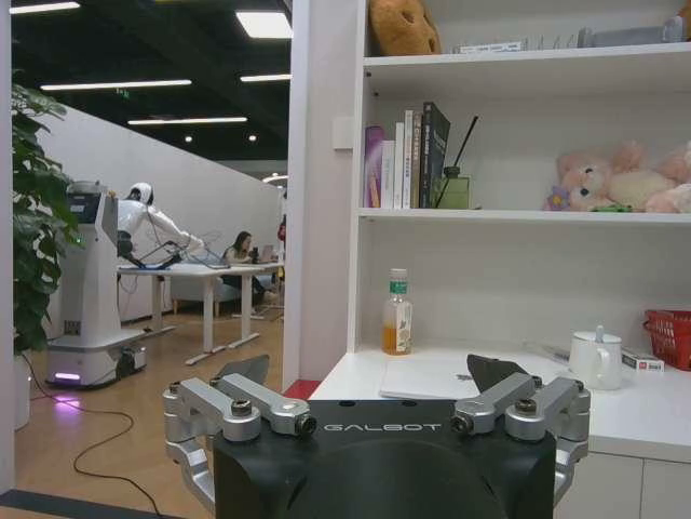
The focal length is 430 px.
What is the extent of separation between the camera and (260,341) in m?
4.097

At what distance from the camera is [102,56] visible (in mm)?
5710

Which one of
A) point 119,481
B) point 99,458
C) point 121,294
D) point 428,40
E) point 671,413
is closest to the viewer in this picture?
point 671,413

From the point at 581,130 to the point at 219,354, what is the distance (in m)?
3.252

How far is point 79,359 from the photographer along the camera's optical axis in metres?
2.657

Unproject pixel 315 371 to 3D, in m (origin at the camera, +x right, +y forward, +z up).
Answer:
(-0.096, 1.294, -0.322)

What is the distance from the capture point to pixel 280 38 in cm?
535.1

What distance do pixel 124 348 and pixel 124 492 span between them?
1476 mm

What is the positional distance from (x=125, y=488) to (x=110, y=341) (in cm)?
134.4

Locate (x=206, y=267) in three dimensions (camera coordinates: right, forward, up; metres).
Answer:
(-1.253, 3.783, -0.018)

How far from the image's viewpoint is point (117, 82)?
5.964m

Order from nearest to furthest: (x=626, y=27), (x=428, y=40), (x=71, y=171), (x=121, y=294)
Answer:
(x=428, y=40), (x=626, y=27), (x=71, y=171), (x=121, y=294)

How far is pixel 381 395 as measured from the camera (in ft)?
2.396

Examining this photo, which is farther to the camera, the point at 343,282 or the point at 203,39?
the point at 203,39

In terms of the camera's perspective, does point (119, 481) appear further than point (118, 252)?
No

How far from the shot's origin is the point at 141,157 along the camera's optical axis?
14.952 ft

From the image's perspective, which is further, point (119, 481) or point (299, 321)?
point (119, 481)

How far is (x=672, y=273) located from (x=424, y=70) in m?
0.813

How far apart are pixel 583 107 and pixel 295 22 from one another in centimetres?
84.1

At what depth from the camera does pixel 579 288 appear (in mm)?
1128

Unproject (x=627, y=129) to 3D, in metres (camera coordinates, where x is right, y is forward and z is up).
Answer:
(0.722, 1.085, 0.351)

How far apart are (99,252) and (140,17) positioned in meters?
3.193

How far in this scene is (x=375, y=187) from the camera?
1.044 m
